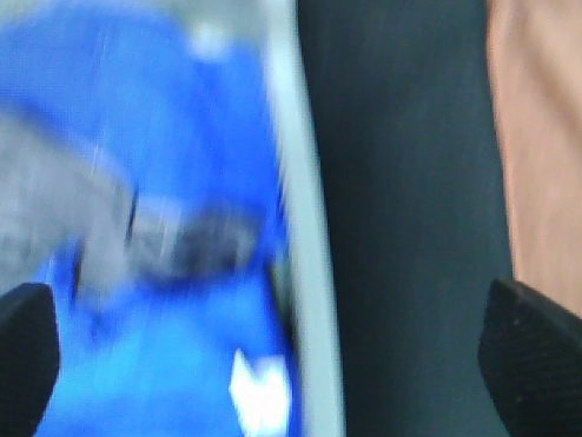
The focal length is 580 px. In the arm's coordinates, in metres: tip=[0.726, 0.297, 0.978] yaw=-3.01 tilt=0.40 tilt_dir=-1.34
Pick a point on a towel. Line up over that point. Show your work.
Towel: at (580, 150)
Going straight down, the gripper lands at: (278, 246)
Gap right in the image: about 0.188 m
Gap up in the image: about 0.056 m
Image right, in the arm's axes = (cos(yaw), sin(yaw)) = (cos(-3.01), sin(-3.01)) = (-0.991, -0.131)
Image up, in the arm's axes = (-sin(yaw), cos(yaw)) = (0.131, -0.991)
Move = gap right * image right + gap up * image up = 0.188 * (-0.991, -0.131) + 0.056 * (0.131, -0.991) = (-0.179, -0.080) m
Target = tip + move = (0.726, 0.297) + (-0.179, -0.080) = (0.547, 0.217) m
Distance to move = sqrt((-0.179)^2 + (-0.080)^2) = 0.196 m
Lined up already (within 0.02 m)? 0.196 >= 0.02, so no
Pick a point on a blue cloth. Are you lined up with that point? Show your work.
Blue cloth: at (132, 114)
Going straight down, the gripper lands at: (278, 246)
Gap right in the image: about -0.075 m
Gap up in the image: about 0.065 m
Image right, in the arm's axes = (cos(yaw), sin(yaw)) = (cos(-3.01), sin(-3.01)) = (-0.991, -0.131)
Image up, in the arm's axes = (-sin(yaw), cos(yaw)) = (0.131, -0.991)
Move = gap right * image right + gap up * image up = -0.075 * (-0.991, -0.131) + 0.065 * (0.131, -0.991) = (0.083, -0.055) m
Target = tip + move = (0.726, 0.297) + (0.083, -0.055) = (0.809, 0.242) m
Distance to move = sqrt(0.083^2 + (-0.055)^2) = 0.100 m
Lined up (within 0.02 m)? 0.100 >= 0.02, so no
